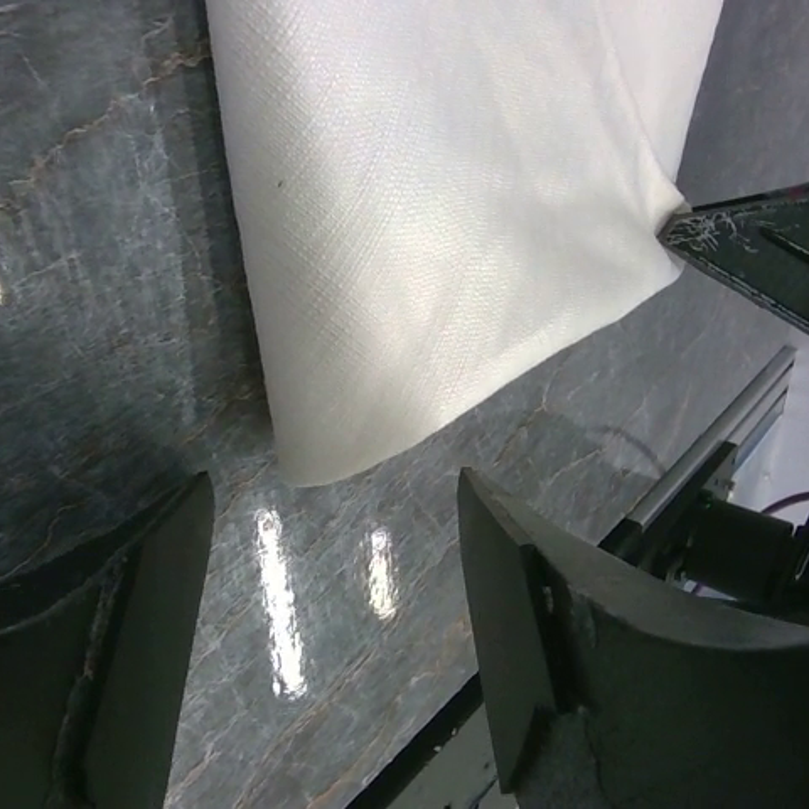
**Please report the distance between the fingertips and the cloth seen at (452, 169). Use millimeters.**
It's 82 mm.

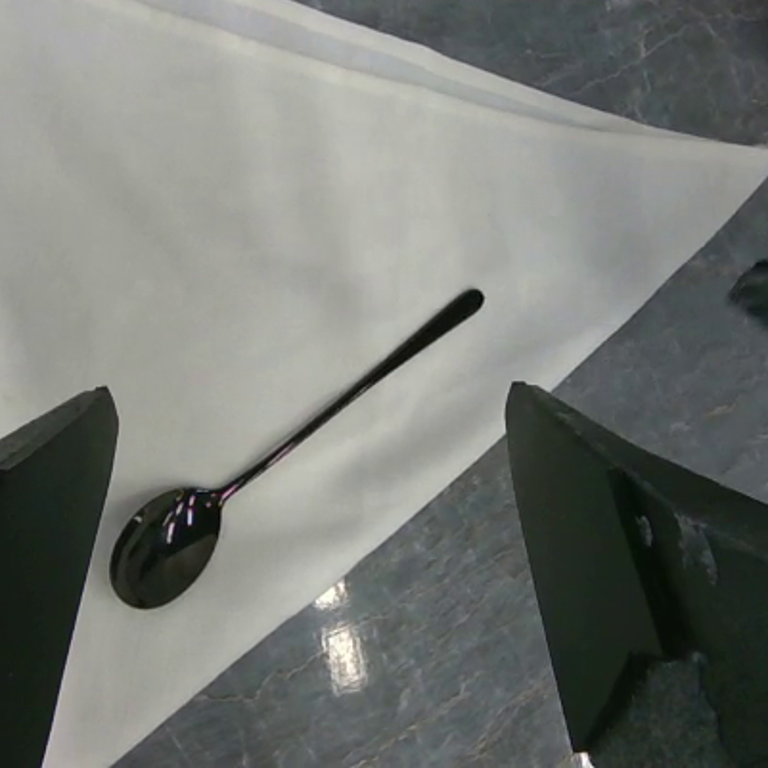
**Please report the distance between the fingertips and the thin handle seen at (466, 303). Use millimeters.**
It's 228 mm.

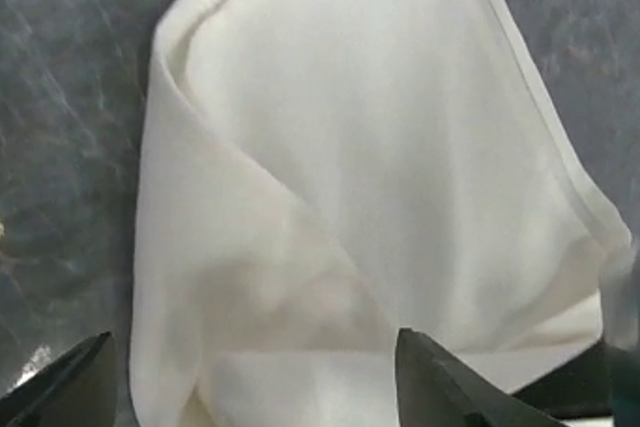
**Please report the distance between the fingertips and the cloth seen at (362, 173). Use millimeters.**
It's 121 mm.

